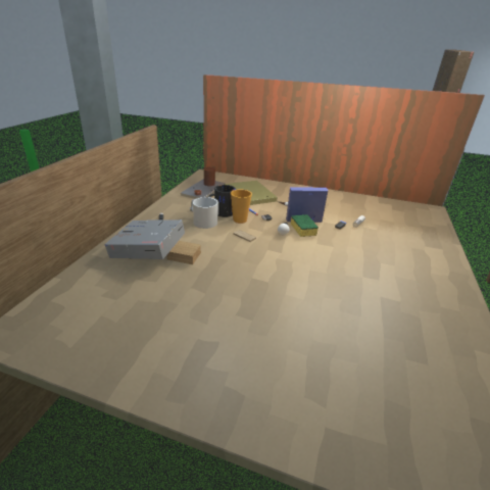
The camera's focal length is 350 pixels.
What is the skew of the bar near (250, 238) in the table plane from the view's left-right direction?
40 degrees
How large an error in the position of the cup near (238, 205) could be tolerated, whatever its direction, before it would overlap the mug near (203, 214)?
0.05 m
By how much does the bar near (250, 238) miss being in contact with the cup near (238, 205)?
0.06 m
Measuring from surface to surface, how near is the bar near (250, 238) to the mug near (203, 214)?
0.08 m
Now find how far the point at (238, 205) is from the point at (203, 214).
0.13 m
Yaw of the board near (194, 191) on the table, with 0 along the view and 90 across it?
22 degrees
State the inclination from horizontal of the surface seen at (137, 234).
11 degrees
